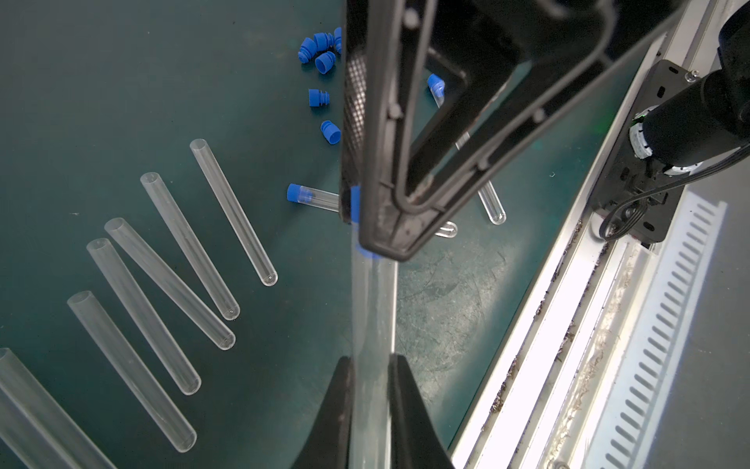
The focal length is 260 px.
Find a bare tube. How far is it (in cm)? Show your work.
Position in the image: (183, 373)
Edges: (94, 240), (195, 391)
Size in the image = √((195 - 94)² + (391 - 240)²) = 182 px
True size ≈ 15.5 cm
Distance = focal length × true size / size in the image = 260 × 15.5 / 182 = 22.1 cm
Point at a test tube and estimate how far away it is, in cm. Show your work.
Position in the image: (204, 155)
Edges: (195, 139), (273, 284)
Size in the image = √((273 - 195)² + (284 - 139)²) = 165 px
True size ≈ 15.7 cm
Distance = focal length × true size / size in the image = 260 × 15.7 / 165 = 24.7 cm
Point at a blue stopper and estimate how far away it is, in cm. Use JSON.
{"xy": [332, 134], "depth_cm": 25.4}
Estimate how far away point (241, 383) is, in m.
0.211
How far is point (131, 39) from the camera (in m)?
0.283
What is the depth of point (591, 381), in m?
0.221
